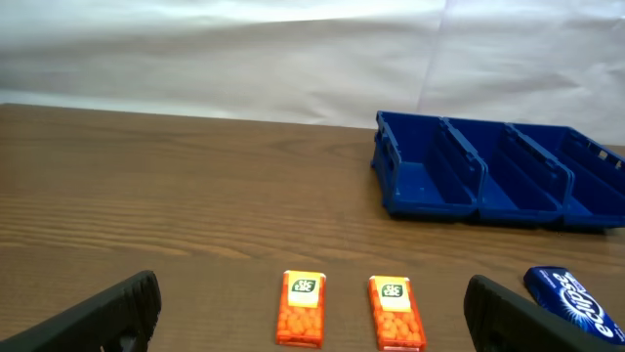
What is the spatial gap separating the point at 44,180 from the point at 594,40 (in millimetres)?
852

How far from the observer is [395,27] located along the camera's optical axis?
50.8 centimetres

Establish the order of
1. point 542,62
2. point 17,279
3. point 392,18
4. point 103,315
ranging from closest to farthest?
point 103,315
point 17,279
point 392,18
point 542,62

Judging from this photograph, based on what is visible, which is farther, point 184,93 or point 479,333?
point 184,93

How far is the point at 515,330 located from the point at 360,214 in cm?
32.5

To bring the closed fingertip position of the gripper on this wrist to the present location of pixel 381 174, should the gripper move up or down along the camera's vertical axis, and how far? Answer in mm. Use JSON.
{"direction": "up", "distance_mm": 39}

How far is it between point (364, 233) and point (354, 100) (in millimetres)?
297

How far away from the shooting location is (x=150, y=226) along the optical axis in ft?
1.146

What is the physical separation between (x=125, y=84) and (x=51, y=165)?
0.214 metres

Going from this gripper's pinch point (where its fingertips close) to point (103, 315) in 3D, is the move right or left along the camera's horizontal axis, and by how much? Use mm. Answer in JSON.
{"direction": "left", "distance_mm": 49}

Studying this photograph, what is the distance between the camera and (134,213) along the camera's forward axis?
365mm

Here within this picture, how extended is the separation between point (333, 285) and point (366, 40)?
0.401 metres

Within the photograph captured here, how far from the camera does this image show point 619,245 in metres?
0.375

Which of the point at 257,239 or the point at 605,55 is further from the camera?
the point at 605,55

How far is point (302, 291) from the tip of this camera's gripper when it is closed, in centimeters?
19.0

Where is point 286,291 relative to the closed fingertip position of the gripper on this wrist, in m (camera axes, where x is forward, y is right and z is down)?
(0.178, -0.017, 0.064)

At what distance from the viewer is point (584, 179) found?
0.426 metres

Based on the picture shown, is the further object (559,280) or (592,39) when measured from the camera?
(592,39)

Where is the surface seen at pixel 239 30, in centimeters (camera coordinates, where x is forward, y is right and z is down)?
(52.4, -11.0, -24.3)

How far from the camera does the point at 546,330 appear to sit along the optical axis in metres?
0.063

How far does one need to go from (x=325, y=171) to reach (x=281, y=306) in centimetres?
24.5

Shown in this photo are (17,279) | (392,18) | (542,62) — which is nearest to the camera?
(17,279)

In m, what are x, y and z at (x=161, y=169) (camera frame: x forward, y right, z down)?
(0.448, -0.204, -0.010)

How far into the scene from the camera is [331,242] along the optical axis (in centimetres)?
34.9

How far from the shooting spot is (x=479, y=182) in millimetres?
353

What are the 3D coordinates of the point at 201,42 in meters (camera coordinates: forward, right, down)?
(0.537, -0.177, -0.229)

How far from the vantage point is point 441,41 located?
1.703 ft
